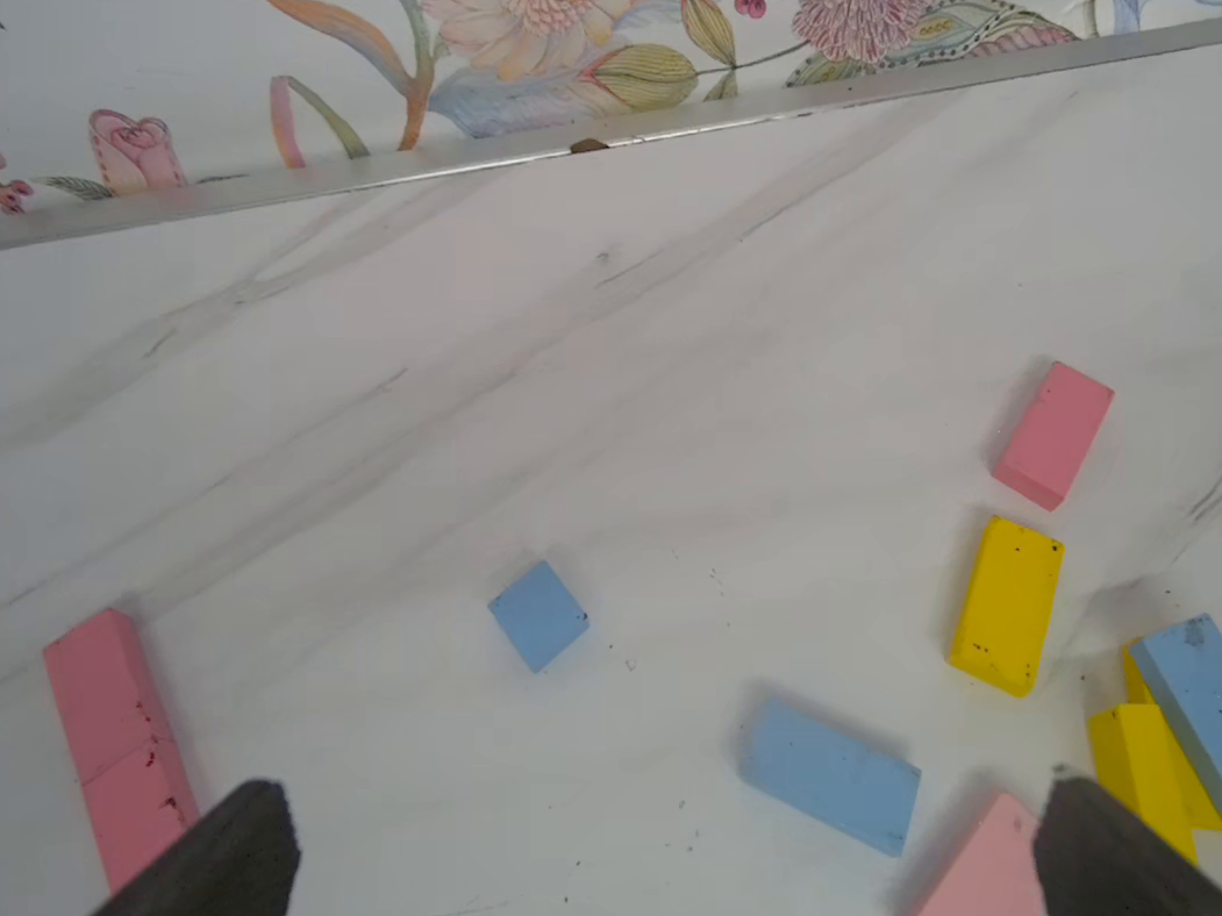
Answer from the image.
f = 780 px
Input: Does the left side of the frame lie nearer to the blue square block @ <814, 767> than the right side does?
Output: No
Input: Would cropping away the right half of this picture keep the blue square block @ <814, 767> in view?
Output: No
